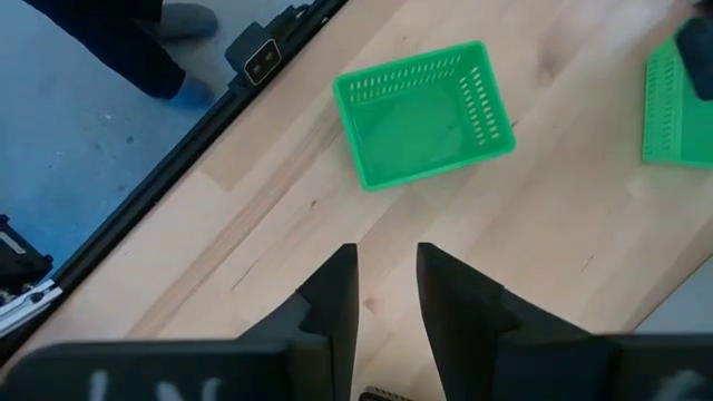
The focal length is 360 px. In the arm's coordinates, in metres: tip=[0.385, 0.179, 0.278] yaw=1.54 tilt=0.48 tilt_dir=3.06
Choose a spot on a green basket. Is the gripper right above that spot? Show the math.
Green basket: pixel (680, 115)
Where the gripper would land: (358, 249)
Offset right in the picture ~ 0.335 m
Offset up in the picture ~ 0.141 m
Picture right, in the arm's axes = (cos(yaw), sin(yaw)) = (cos(1.54), sin(1.54)) = (0.031, 1.000)
Picture up, in the arm's axes = (-sin(yaw), cos(yaw)) = (-1.000, 0.031)
Move = offset right * picture right + offset up * picture up = 0.335 * (0.031, 1.000) + 0.141 * (-1.000, 0.031) = (-0.131, 0.339) m
New position = tip + move = (0.385, 0.179) + (-0.131, 0.339) = (0.254, 0.518) m
Distance to move = sqrt((-0.131)**2 + 0.339**2) = 0.363 m
Lined up (within 0.02 m)? 0.363 >= 0.02, so no
